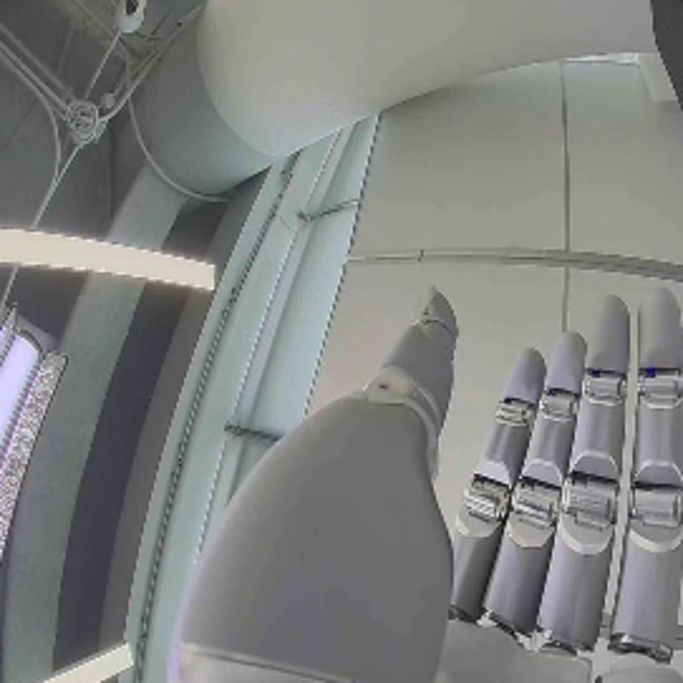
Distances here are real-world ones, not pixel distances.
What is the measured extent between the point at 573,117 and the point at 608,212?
1.368 feet

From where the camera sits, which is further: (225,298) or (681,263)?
(225,298)

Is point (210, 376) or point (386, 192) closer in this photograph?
point (386, 192)

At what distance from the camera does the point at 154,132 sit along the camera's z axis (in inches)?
64.31

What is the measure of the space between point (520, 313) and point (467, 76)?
85.6 centimetres

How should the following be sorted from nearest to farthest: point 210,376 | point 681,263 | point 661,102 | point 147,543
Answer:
point 681,263 → point 661,102 → point 147,543 → point 210,376

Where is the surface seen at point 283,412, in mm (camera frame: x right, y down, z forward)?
(-301, 281, 1748)

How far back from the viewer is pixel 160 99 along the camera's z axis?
58.88 inches

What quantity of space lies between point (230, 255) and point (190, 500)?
1.099m

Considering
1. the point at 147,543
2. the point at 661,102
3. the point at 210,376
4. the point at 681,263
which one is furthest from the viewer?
the point at 210,376

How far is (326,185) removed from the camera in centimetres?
224.2

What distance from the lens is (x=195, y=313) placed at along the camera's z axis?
6.252 feet

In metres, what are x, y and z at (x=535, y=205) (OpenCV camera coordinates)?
(0.632, -0.398, 1.022)

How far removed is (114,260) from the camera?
1421 mm

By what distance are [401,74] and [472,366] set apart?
1.002 metres

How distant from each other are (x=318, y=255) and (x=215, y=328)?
660mm

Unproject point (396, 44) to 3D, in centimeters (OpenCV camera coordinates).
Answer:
(16.5, -92.5, 116.3)

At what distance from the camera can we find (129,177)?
6.398 feet

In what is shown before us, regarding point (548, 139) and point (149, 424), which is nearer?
point (548, 139)

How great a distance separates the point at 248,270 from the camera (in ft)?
6.672

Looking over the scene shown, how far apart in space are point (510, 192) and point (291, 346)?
49.40 inches

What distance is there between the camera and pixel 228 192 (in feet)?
7.204

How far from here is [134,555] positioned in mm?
1478
